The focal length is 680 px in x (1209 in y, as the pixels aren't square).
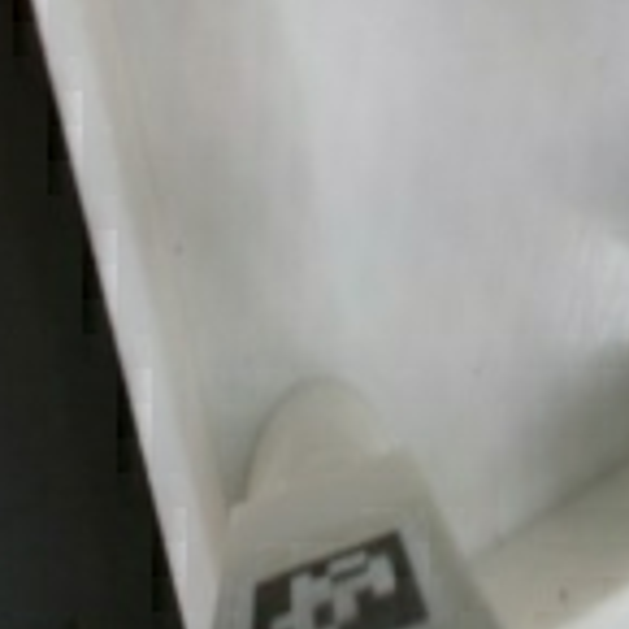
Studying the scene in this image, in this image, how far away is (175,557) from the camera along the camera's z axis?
0.385 feet

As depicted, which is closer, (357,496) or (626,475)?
(357,496)

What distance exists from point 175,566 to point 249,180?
0.148 feet

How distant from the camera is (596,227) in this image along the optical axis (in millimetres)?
144

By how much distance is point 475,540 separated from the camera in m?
0.150

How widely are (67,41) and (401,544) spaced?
0.066 m

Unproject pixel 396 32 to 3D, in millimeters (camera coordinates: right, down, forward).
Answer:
(16, -32, 136)

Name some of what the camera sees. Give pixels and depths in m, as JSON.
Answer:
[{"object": "tagged leg", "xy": [340, 587], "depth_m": 0.082}, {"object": "slab", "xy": [405, 153], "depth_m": 0.139}]

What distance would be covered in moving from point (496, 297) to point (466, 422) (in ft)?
0.054

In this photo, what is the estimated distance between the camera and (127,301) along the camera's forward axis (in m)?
0.112

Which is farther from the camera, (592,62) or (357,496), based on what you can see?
(592,62)

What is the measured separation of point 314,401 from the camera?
13.8 cm

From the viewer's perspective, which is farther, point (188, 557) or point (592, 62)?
point (592, 62)

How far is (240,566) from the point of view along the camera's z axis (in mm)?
85

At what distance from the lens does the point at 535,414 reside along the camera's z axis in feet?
0.486

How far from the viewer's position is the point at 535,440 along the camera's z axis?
14.9 centimetres

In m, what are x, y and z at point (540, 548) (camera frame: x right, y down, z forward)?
(0.048, 0.028, 0.144)
